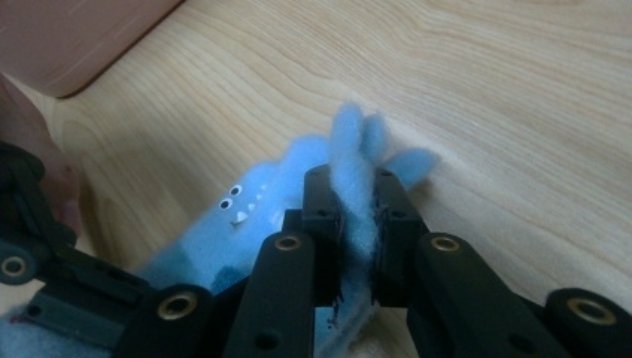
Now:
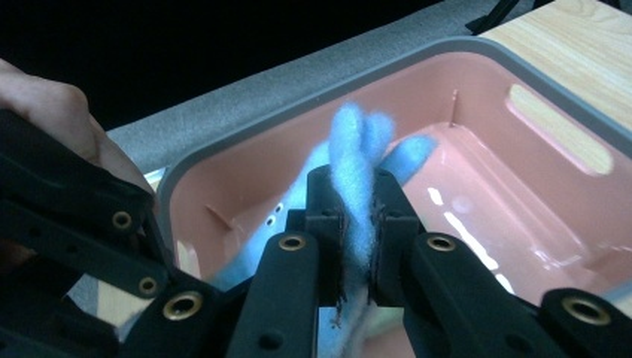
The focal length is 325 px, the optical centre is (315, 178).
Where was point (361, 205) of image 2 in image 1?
moved
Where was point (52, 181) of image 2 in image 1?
moved
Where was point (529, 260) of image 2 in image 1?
out of view
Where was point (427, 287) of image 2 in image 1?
on the gripper
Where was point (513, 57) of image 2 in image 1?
out of view
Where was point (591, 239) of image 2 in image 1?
out of view
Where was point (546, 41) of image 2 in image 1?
out of view
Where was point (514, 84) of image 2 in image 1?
out of view
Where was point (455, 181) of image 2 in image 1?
out of view
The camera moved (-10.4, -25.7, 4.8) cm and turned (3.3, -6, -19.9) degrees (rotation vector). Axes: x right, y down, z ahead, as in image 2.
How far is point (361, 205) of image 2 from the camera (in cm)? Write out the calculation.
Match in image 1: it moved, so can't triangulate
Depth by eye ≈ 8.8 cm
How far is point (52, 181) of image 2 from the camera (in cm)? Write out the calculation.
Match in image 1: it moved, so can't triangulate
Depth by eye ≈ 8.6 cm
